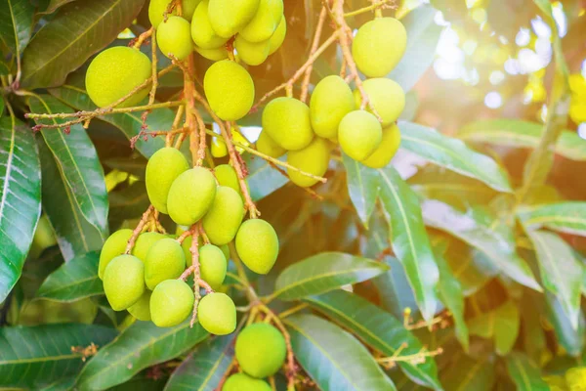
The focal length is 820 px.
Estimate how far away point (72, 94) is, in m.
0.948
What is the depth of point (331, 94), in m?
0.787
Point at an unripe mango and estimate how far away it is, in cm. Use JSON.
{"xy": [163, 175], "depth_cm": 71.1}
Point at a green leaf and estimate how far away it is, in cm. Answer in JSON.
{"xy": [410, 238], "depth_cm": 104.0}
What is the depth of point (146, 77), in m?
0.771
